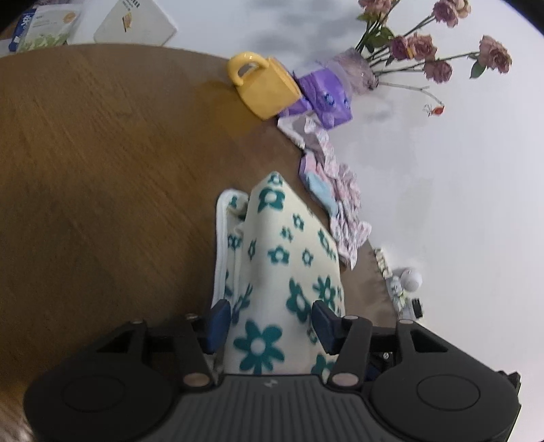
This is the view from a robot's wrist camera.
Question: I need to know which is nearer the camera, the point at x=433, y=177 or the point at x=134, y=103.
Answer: The point at x=134, y=103

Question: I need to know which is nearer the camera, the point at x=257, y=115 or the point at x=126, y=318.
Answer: The point at x=126, y=318

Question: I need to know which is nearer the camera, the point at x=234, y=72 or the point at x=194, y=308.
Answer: The point at x=194, y=308

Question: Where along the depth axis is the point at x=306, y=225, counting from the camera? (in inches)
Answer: 8.1 in

